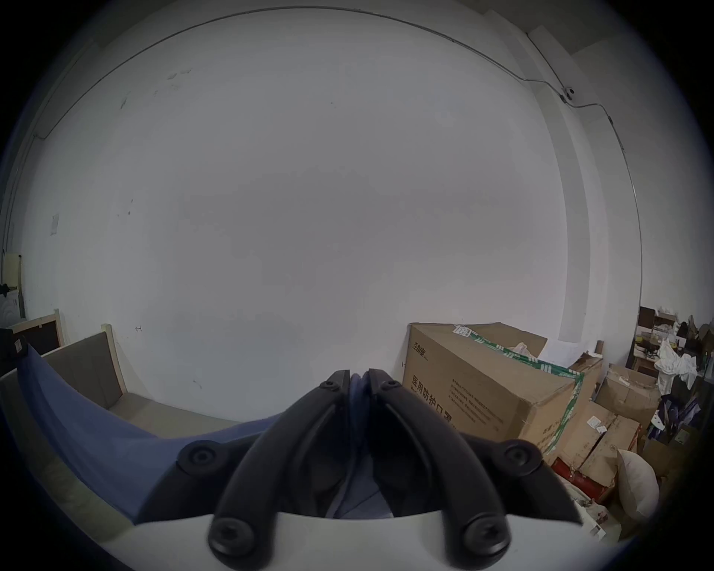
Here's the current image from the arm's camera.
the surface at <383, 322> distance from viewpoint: 82.6 centimeters
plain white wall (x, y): <309, 193>
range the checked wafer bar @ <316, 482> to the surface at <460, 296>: not found
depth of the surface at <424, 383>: 68.3 centimeters
